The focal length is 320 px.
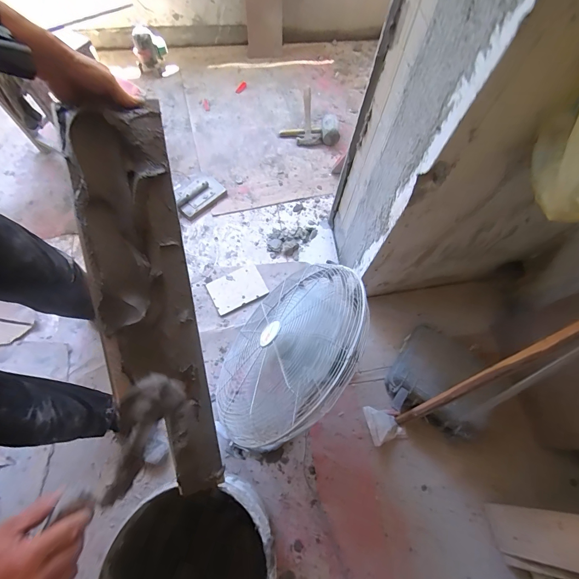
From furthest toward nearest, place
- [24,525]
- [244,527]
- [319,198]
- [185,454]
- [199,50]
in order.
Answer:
[199,50], [319,198], [244,527], [185,454], [24,525]

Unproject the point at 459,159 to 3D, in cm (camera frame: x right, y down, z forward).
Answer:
(30.0, -23.0, 55.7)

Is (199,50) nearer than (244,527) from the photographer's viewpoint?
No

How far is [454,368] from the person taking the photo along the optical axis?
981mm

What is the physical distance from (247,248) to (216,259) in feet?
0.408

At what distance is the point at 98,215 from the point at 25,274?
0.258m

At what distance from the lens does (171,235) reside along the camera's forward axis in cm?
54.8

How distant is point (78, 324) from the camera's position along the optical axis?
1.062 meters

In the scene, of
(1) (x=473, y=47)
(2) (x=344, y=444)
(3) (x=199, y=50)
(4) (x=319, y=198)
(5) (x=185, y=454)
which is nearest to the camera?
(1) (x=473, y=47)

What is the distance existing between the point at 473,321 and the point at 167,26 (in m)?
1.789

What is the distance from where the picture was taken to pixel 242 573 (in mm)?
704

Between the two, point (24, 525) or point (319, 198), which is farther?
point (319, 198)

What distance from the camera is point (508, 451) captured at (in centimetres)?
90.1

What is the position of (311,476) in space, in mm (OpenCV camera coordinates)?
(62, 532, 934)

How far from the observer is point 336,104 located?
1.441 meters

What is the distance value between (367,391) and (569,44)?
899mm

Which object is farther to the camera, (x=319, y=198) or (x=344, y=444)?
(x=319, y=198)

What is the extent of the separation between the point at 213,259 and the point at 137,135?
685mm

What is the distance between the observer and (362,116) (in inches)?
32.86

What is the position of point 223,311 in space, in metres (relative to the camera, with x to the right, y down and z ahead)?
(-0.226, 0.075, 1.102)

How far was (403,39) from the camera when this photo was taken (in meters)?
0.613

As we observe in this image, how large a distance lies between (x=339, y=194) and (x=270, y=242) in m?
0.311

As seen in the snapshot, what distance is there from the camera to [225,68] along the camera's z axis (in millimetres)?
1480
